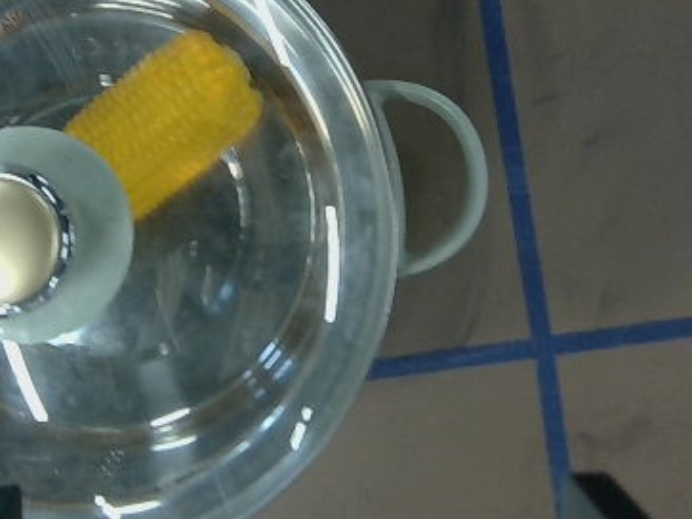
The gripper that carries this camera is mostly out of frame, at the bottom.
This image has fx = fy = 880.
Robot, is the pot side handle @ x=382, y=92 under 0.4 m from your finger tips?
Yep.
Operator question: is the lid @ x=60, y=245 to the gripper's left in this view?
Yep.
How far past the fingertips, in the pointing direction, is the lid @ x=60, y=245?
104 mm.
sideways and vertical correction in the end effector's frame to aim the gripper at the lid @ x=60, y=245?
Left: 60 mm; up: 27 mm.
